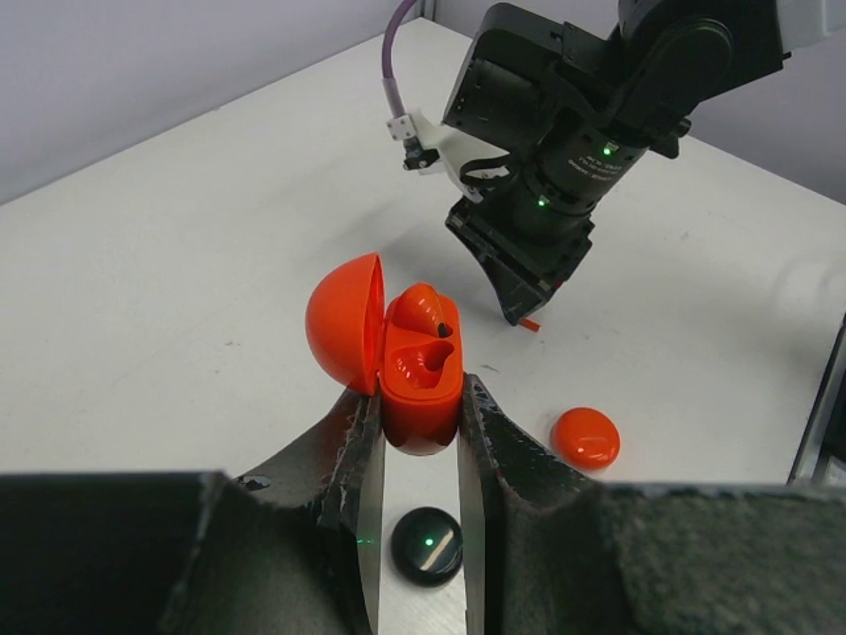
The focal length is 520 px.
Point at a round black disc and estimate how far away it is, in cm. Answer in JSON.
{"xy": [426, 545], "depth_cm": 32.6}
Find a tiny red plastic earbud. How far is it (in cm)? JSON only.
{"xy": [532, 323], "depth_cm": 46.1}
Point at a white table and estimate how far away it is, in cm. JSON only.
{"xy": [197, 265], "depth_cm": 47.5}
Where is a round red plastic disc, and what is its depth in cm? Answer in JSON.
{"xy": [584, 437], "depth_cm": 38.0}
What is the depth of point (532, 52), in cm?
27.4
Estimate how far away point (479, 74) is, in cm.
28.3
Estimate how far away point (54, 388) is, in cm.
39.0
